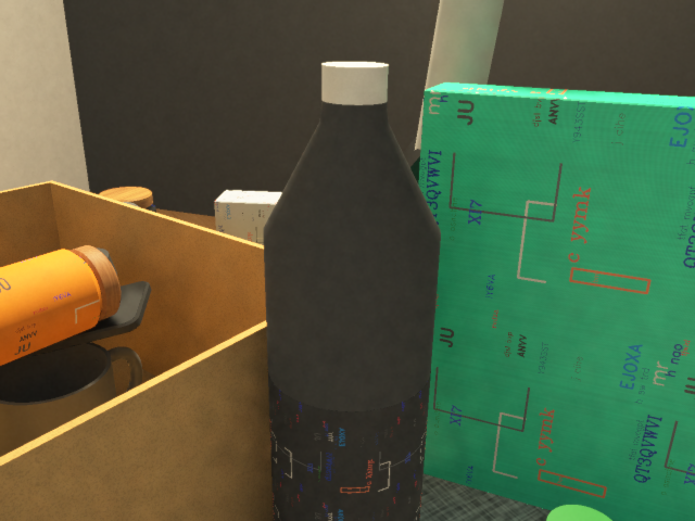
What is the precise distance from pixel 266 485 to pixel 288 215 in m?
0.188

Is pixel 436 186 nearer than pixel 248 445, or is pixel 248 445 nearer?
pixel 248 445

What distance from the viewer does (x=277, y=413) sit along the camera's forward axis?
32.7 centimetres

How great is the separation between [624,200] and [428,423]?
21.4 centimetres

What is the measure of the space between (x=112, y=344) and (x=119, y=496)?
14.66 inches

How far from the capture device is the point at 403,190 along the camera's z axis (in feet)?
0.941

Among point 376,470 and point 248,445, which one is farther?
point 248,445

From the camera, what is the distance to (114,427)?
28.2cm

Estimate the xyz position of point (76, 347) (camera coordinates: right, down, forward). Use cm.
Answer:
(-21.3, 6.9, 49.6)

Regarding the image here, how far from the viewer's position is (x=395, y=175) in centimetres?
28.5

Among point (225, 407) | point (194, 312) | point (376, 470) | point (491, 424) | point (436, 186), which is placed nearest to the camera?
point (376, 470)

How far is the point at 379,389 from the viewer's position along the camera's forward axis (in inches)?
11.84

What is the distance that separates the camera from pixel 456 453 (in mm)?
470

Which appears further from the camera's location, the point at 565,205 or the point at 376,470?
the point at 565,205

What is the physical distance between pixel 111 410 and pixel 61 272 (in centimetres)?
17.7

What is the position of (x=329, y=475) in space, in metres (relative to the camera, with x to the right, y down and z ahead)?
(-0.009, 0.109, 0.318)

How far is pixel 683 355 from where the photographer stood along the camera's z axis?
0.381 meters

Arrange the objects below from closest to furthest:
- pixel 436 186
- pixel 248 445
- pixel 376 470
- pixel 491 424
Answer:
1. pixel 376 470
2. pixel 248 445
3. pixel 436 186
4. pixel 491 424

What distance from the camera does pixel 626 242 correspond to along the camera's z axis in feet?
1.220

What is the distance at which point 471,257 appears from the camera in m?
0.413

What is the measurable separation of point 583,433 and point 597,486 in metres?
0.042

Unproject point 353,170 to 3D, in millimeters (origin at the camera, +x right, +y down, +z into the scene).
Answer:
(3, -39, 278)

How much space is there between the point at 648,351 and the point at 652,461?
8.0cm
